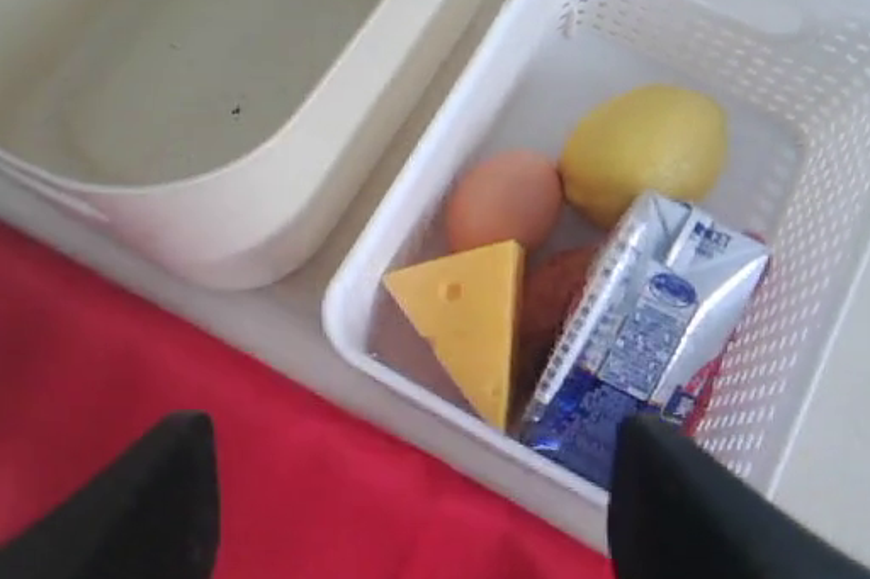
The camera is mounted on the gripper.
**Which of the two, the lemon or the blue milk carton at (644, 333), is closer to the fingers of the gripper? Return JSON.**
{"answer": "blue milk carton"}

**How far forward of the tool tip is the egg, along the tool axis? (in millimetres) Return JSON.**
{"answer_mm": 212}

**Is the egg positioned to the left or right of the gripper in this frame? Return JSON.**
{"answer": "right"}

